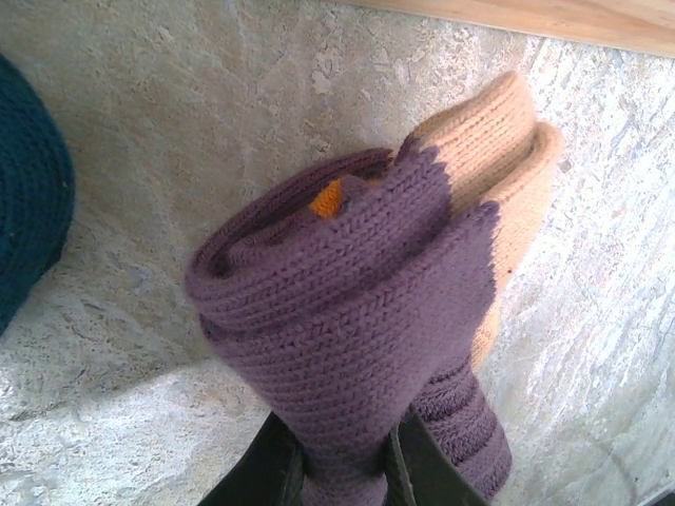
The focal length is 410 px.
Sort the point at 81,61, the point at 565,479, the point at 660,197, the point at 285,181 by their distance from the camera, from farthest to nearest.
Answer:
the point at 565,479
the point at 660,197
the point at 285,181
the point at 81,61

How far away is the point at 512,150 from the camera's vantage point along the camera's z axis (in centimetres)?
6.7

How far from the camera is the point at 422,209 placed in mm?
60

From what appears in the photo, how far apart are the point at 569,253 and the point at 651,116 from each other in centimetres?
6.7

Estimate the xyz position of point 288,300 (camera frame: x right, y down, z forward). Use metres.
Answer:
(-0.007, 0.007, 0.059)

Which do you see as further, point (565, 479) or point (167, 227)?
point (565, 479)

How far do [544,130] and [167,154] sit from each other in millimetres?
75

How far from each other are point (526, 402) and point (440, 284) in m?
0.15

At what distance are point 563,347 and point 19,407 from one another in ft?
0.65

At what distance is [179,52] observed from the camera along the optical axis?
84mm

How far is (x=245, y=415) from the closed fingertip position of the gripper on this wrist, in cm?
3.6

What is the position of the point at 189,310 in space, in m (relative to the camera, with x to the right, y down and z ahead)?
(-0.036, 0.013, 0.100)

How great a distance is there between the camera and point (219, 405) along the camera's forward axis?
4.40 inches

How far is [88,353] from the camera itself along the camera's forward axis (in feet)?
0.30

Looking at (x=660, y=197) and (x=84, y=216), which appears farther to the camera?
(x=660, y=197)

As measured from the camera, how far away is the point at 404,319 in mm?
61

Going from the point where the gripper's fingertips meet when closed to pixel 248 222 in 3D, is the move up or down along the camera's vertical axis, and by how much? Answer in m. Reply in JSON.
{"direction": "up", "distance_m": 0.040}

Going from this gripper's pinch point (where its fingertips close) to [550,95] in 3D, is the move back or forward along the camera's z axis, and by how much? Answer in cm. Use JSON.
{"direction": "forward", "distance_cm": 4.2}

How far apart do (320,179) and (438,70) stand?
0.05m

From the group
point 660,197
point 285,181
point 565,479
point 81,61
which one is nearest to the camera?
point 81,61

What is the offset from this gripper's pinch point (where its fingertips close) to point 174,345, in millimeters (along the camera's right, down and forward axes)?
(-41, -11, 6)

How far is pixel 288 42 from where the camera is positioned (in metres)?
0.09

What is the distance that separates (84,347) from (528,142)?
0.327 feet

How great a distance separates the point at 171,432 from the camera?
10.7 cm

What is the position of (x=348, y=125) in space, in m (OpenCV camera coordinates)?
(0.003, -0.033, 0.107)

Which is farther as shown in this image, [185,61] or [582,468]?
[582,468]

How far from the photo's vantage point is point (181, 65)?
0.279 feet
